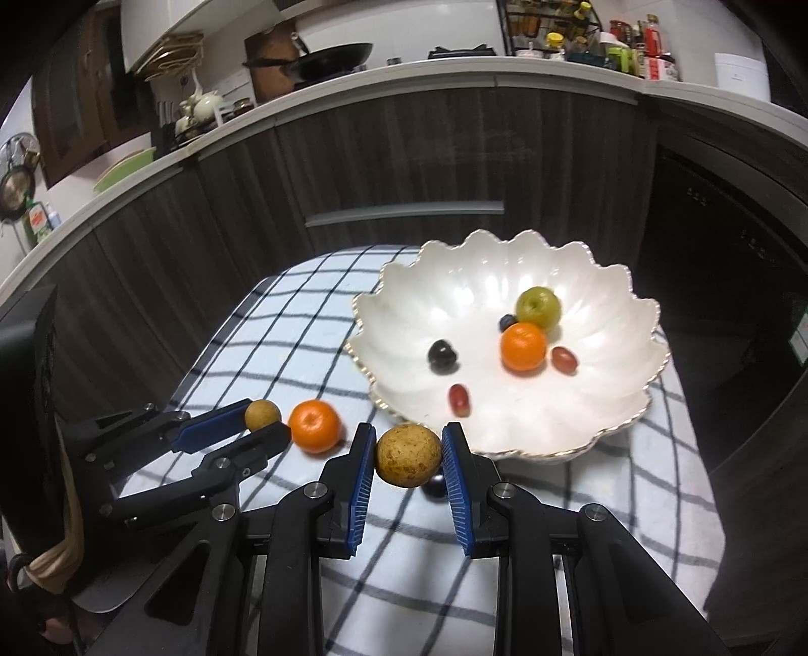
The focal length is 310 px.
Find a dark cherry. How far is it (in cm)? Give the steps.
Pixel: (442, 356)
Endpoints: (432, 345), (451, 371)
Span in the image = sqrt((451 - 432)^2 + (371 - 345)^2) = 32 px
Real span: about 3.0 cm
Depth = focal length * real span / span in the image = 310 * 3.0 / 32 = 29.1 cm
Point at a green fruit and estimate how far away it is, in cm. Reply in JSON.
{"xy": [537, 306], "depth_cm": 27.5}
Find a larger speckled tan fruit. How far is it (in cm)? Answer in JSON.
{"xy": [408, 452], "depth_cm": 10.7}
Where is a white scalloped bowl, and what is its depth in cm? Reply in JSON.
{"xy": [453, 294], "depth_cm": 35.7}
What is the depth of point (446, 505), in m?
0.207
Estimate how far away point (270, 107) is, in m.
0.581
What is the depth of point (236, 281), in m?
1.067
